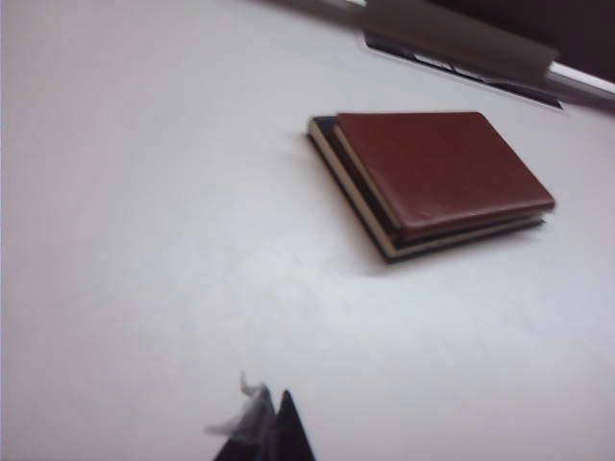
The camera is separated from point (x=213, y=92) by 46.8 cm.
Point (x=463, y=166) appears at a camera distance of 45.9 cm.
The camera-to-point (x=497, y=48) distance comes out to 76.2 cm.
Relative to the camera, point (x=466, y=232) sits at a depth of 43.1 cm.
